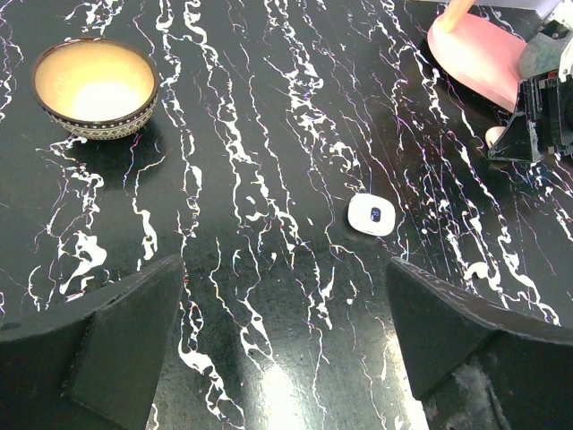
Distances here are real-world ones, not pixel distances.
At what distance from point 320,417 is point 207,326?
128 mm

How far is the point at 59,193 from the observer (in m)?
0.34

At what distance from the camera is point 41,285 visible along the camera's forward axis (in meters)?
0.30

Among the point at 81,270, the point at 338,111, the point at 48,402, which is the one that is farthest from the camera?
the point at 338,111

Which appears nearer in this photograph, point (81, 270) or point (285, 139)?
point (81, 270)

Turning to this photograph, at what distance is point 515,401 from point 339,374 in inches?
11.02

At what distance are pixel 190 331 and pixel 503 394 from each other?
0.925ft

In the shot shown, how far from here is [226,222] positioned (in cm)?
36.4

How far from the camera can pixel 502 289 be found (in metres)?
0.41

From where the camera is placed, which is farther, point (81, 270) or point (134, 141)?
point (134, 141)

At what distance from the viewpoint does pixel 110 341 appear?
8.8cm

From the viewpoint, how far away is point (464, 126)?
518 millimetres

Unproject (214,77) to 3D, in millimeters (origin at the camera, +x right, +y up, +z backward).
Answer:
(-94, 181, -447)

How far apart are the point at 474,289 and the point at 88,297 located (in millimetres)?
411

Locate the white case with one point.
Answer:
[371,215]

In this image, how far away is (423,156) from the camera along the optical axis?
471 mm

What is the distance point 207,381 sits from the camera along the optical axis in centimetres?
29.7

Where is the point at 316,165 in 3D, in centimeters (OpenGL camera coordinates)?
(3.5, 6.4, -42.3)
